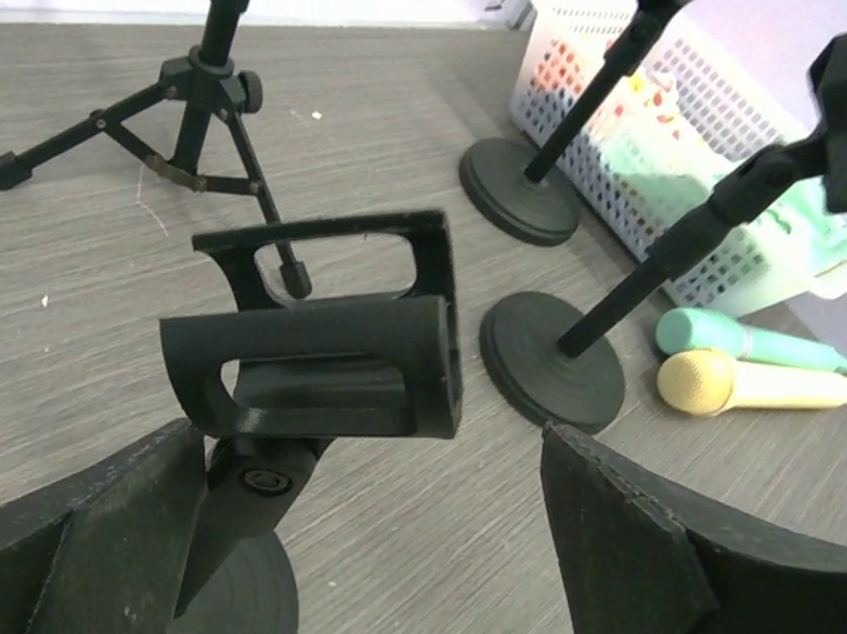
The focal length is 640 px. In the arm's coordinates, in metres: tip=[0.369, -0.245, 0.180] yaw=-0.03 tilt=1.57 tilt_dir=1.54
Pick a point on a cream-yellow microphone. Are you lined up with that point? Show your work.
Cream-yellow microphone: pixel (709, 382)
Spot straight below the gripper: (228, 626)
Error right in the picture: about 0.297 m
Error up in the picture: about 0.187 m
Picture right, in the arm's axes = (cos(yaw), sin(yaw)) = (cos(-0.03), sin(-0.03)) = (1.000, -0.030)
Picture up, in the arm's axes = (-sin(yaw), cos(yaw)) = (0.030, 1.000)
Move = error right * picture right + error up * picture up = 0.297 * (1.000, -0.030) + 0.187 * (0.030, 1.000) = (0.303, 0.178) m
Goal = tip + move = (0.369, -0.245) + (0.303, 0.178) = (0.672, -0.067) m
Length of the move = sqrt(0.303^2 + 0.178^2) = 0.351 m
Lined up (within 0.02 m)? 0.351 >= 0.02, so no
